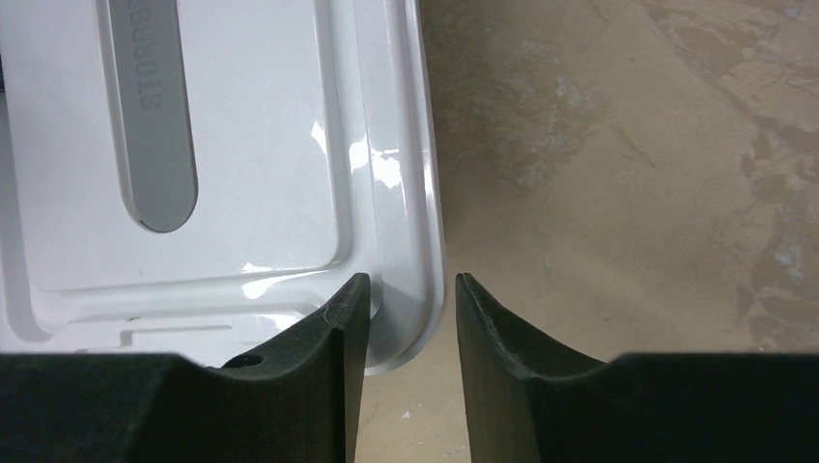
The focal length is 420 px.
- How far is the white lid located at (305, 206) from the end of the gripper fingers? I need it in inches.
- 1.8 inches
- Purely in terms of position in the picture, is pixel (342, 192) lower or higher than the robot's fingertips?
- higher
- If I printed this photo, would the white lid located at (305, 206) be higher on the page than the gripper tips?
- yes
